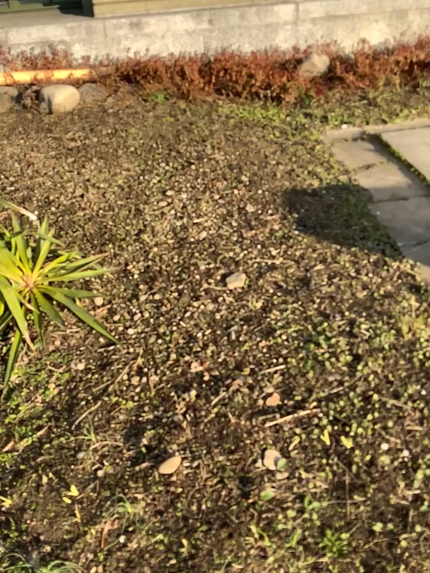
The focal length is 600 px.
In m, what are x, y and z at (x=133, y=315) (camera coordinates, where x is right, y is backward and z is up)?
(-0.31, -2.24, -0.11)

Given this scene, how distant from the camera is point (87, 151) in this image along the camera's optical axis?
3.85 m

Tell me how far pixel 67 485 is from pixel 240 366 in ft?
2.14

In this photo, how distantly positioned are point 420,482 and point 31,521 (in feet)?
3.31

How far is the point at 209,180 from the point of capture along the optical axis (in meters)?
3.37

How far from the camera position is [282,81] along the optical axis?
479 centimetres

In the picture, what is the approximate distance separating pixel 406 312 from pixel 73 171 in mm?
2208

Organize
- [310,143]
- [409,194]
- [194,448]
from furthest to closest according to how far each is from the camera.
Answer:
[310,143], [409,194], [194,448]

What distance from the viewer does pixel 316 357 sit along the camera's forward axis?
1980mm

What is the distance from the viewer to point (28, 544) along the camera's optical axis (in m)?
1.48

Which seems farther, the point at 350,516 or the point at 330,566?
the point at 350,516

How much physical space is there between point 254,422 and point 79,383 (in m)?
0.60

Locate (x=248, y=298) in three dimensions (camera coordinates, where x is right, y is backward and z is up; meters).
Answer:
(0.13, -2.30, -0.05)

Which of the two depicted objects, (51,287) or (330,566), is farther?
(51,287)

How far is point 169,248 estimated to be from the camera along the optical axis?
2695 mm

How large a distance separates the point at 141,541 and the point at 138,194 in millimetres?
2107

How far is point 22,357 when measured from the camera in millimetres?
2069

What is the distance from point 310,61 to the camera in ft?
16.0

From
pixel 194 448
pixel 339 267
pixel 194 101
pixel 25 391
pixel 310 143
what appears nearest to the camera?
pixel 194 448

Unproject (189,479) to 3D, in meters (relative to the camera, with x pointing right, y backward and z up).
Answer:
(-0.07, -1.59, -0.51)

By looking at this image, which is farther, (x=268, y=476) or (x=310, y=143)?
(x=310, y=143)

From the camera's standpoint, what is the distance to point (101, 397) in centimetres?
189

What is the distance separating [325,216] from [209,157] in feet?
3.47
